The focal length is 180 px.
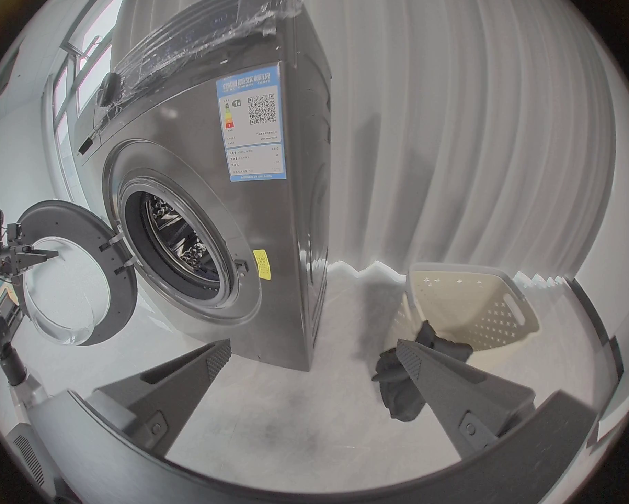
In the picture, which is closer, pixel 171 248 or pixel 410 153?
pixel 171 248

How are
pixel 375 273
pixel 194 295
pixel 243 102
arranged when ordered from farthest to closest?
pixel 375 273
pixel 194 295
pixel 243 102

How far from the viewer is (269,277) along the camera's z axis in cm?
26.5

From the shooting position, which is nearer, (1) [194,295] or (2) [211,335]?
(1) [194,295]

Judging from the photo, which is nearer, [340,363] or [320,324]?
[340,363]

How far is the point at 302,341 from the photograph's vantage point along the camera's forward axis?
37.6cm

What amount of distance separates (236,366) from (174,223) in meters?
0.555

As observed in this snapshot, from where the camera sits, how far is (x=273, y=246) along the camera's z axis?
228 millimetres

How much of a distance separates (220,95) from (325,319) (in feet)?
2.432

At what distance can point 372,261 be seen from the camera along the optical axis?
94.7 cm

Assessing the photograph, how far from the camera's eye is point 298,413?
1.390ft

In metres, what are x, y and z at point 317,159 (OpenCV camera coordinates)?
(0.006, -0.151, 0.271)

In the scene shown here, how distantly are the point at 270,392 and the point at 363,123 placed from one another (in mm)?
985

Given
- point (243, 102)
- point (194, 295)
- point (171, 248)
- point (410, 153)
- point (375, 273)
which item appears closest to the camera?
point (243, 102)

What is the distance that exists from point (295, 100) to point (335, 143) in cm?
55.2

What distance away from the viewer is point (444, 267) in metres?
0.446

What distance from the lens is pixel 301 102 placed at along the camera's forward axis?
149 mm

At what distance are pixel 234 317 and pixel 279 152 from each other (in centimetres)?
37.7

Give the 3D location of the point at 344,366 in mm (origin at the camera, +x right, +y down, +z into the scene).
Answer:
(106, 395, 548)

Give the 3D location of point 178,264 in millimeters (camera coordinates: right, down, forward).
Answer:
(-396, 37, 439)

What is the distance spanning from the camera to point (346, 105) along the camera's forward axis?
53.7cm

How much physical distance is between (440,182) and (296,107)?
2.306 feet

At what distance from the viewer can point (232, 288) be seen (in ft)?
1.036
